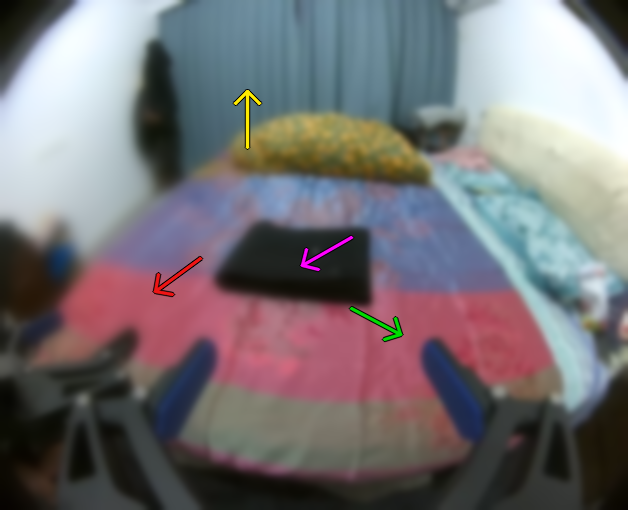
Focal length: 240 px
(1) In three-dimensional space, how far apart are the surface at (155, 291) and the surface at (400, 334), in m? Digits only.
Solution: 0.527
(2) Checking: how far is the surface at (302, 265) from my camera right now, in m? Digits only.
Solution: 0.478
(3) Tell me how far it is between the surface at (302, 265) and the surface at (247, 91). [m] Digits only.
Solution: 2.355
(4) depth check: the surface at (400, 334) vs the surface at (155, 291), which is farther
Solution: surface at (155, 291)
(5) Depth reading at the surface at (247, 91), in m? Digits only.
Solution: 1.867
